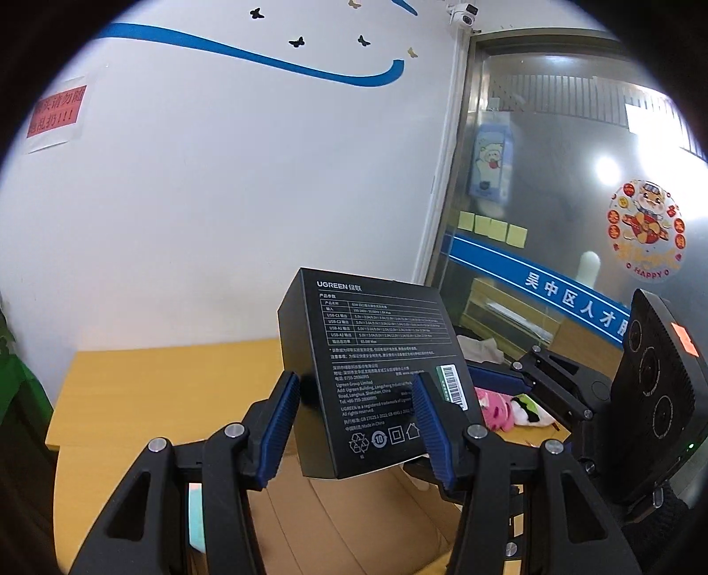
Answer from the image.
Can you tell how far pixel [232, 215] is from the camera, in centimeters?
64.1 centimeters.
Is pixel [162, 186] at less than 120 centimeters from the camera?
Yes.
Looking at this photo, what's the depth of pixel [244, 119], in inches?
21.1 inches.
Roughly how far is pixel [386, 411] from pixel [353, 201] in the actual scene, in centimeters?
78.8 centimeters.
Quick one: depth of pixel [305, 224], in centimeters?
75.9 centimeters.
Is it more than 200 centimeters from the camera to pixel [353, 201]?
No.
